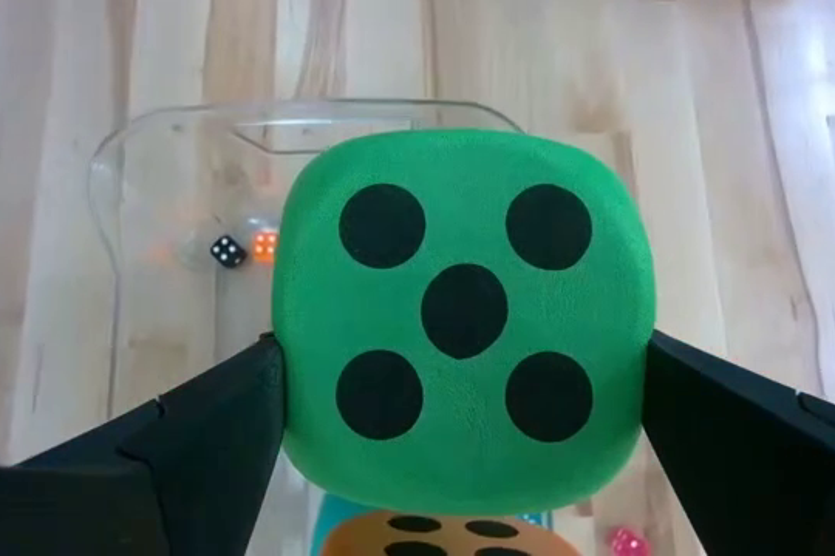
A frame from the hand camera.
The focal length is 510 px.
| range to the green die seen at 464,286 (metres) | 0.098 |
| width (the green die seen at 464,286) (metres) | 0.074 |
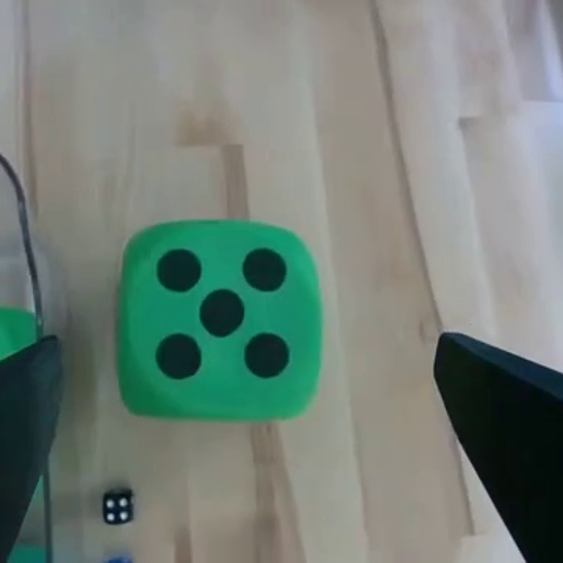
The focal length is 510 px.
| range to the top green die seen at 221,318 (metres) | 0.193 |
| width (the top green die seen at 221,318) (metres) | 0.077 |
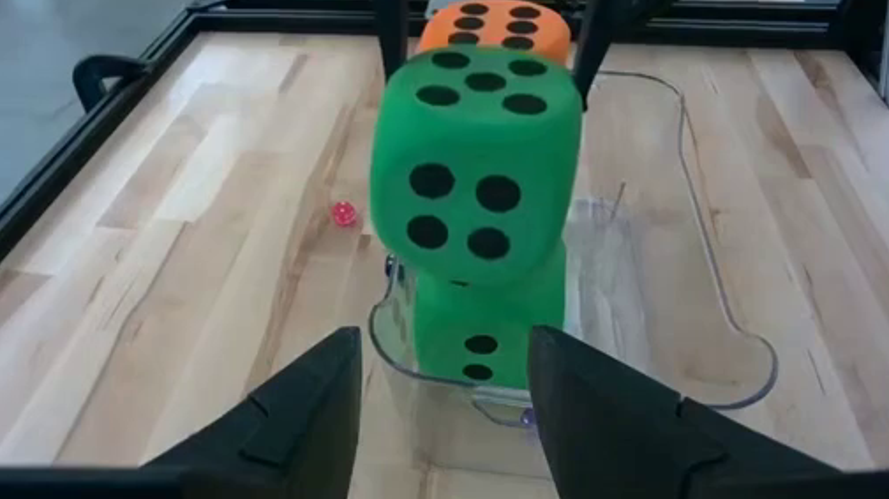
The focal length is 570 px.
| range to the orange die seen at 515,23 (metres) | 0.318 |
